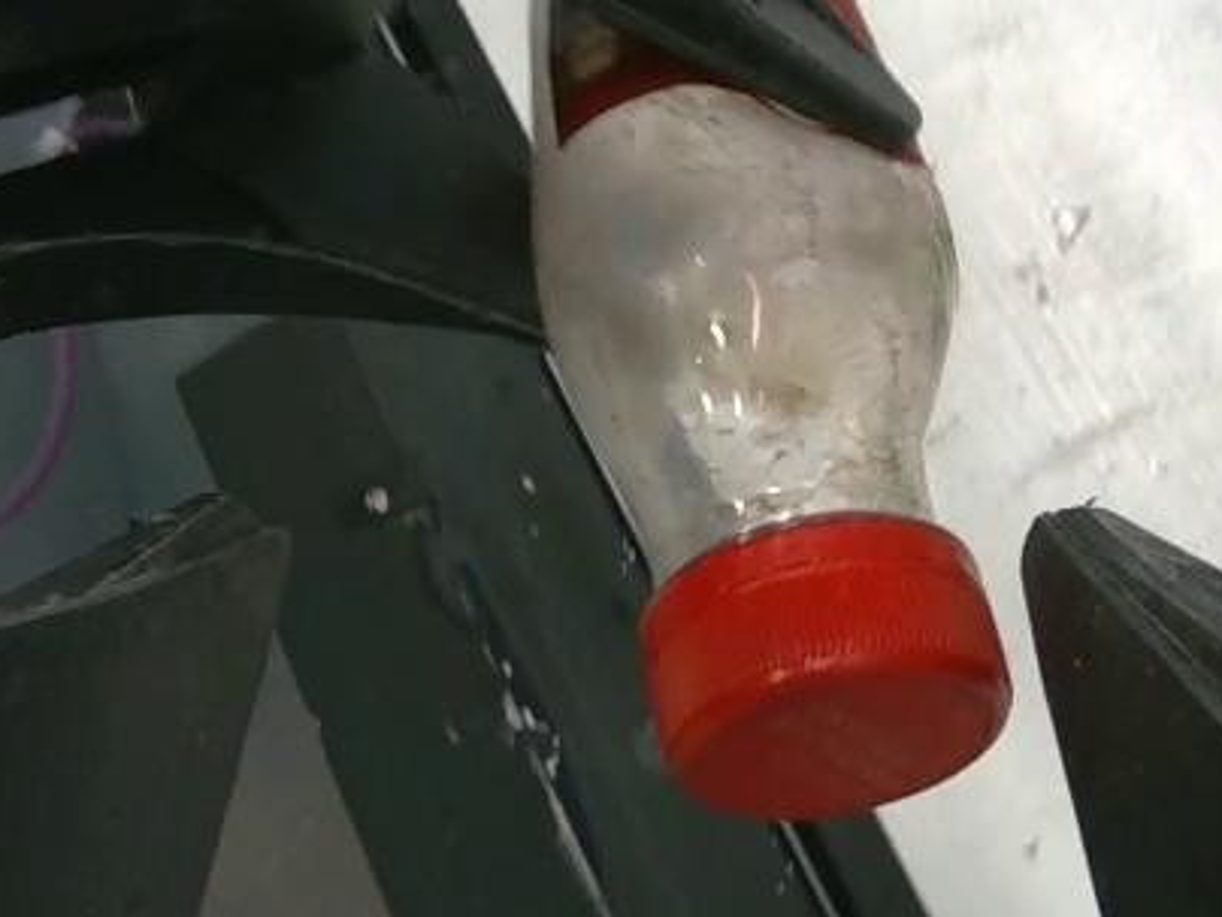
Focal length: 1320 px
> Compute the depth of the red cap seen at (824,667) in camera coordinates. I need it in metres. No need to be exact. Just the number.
0.13
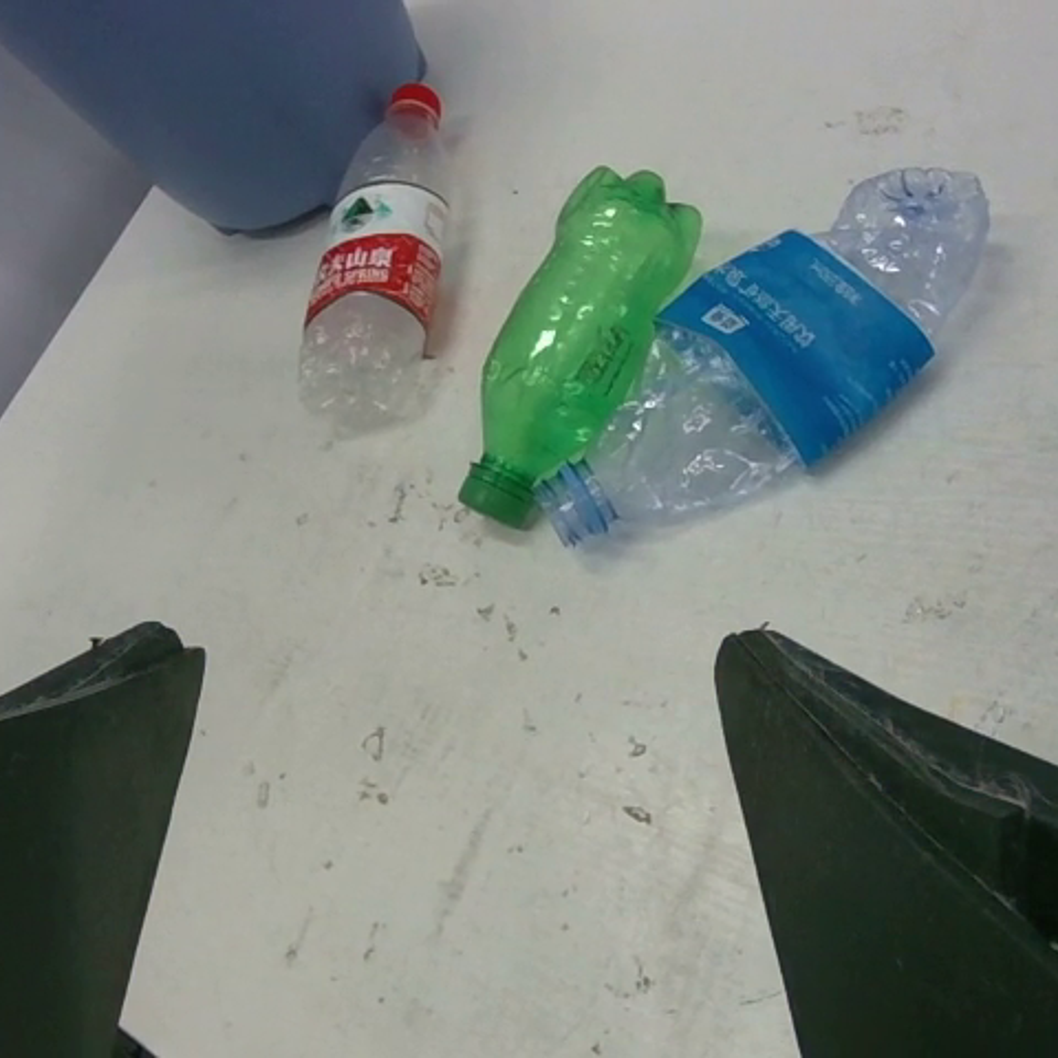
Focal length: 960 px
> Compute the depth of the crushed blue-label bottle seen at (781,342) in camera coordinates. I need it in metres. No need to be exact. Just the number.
0.36
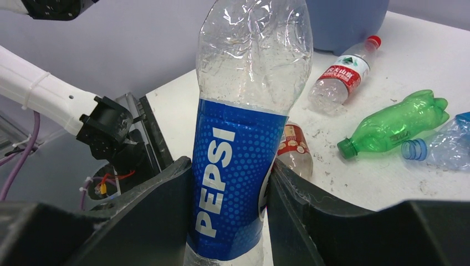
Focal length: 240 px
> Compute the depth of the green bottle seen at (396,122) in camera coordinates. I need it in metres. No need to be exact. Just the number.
0.35
